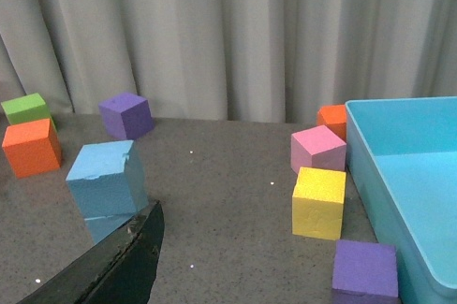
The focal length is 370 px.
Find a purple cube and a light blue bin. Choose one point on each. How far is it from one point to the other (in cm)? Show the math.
Purple cube: at (364, 276), depth ≈ 33.6 cm
Light blue bin: at (426, 155), depth ≈ 60.1 cm
Difference in the image plane ≈ 18.4 cm
Depth difference = 60.1 - 33.6 = 26.5 cm
Straight-line distance = sqrt(difference in the image plane^2 + depth difference^2) = sqrt(18.4^2 + 26.5^2) = 32.3 cm
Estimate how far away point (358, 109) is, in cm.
56.2
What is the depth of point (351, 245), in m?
0.367
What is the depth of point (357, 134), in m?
0.489
